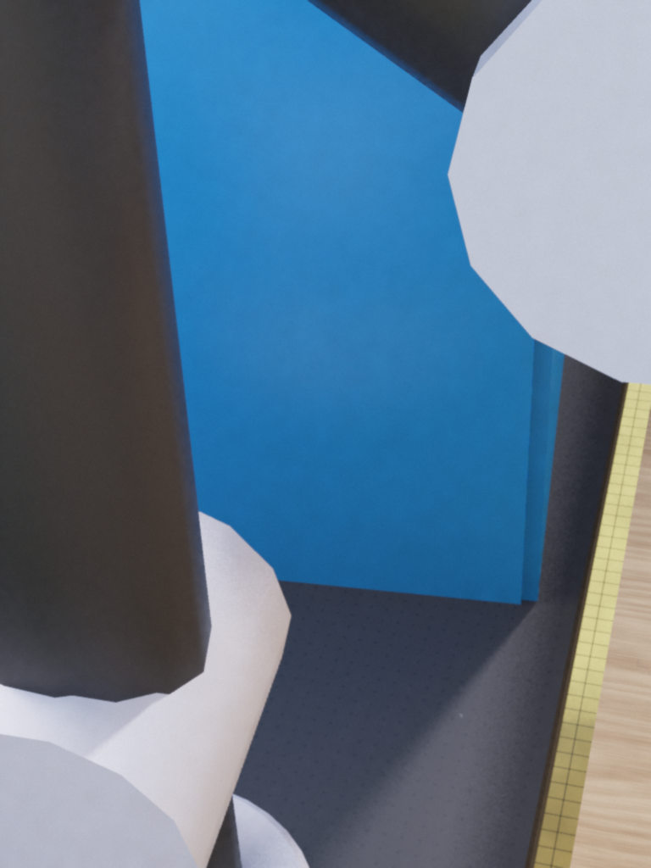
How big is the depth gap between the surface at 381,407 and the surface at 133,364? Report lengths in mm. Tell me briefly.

About 312mm further away.

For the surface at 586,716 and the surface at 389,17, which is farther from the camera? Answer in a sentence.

The surface at 586,716 lies farther out.

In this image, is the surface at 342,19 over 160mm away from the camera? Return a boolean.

True

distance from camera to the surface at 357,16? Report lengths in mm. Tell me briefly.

330mm from the camera.

